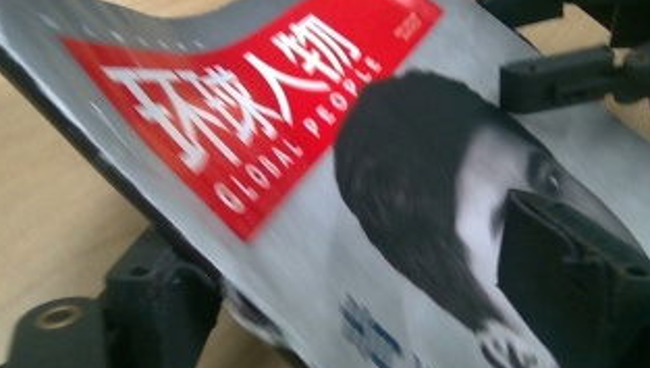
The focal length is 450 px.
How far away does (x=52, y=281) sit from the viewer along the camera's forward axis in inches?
5.43

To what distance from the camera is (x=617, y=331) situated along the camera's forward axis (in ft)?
0.227

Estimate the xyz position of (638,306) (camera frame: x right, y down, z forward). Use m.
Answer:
(0.047, 0.018, 0.068)

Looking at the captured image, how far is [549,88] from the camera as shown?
0.588ft

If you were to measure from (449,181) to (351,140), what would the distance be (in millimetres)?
39

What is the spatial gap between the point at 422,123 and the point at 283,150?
0.061 m

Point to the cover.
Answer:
[362, 310]

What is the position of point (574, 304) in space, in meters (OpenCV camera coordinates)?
(0.042, 0.021, 0.077)

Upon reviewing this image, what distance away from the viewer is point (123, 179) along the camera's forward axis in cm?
8.8

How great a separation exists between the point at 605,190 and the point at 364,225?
11.7 centimetres

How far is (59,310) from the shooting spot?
6.4 centimetres

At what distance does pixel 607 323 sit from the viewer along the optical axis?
0.228 feet

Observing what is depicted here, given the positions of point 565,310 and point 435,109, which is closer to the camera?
point 565,310

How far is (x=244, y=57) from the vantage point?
0.155 m

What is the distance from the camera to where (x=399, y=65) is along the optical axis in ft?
0.611

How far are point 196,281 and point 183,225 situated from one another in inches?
0.40

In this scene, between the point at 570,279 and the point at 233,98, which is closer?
the point at 570,279

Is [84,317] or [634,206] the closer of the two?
[84,317]
